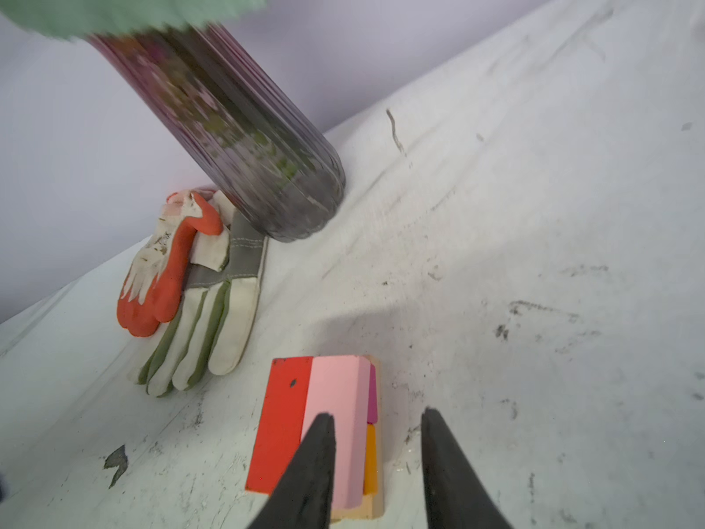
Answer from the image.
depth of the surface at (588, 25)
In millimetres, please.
235 millimetres
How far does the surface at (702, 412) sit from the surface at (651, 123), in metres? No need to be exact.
0.16 metres
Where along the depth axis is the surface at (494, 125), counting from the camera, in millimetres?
237 millimetres
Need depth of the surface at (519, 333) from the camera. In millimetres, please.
162 millimetres
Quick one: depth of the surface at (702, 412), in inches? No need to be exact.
5 inches
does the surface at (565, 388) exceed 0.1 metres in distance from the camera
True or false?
True
